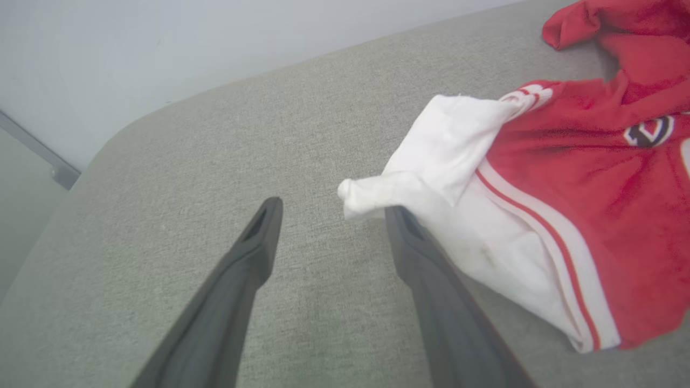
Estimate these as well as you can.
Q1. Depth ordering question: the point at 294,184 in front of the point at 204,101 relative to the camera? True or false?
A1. true

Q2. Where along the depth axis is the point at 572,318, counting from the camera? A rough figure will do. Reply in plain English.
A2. The depth of the point at 572,318 is 11 centimetres.

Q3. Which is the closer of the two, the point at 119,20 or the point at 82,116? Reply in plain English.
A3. In the depth comparison of the point at 119,20 and the point at 82,116, the closer one is the point at 119,20.

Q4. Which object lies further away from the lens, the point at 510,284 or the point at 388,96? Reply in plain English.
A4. In terms of distance to the camera, between the point at 510,284 and the point at 388,96 the larger belongs to the point at 388,96.

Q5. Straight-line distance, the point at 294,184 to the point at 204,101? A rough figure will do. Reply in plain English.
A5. The distance separating the point at 294,184 and the point at 204,101 is roughly 24 centimetres.

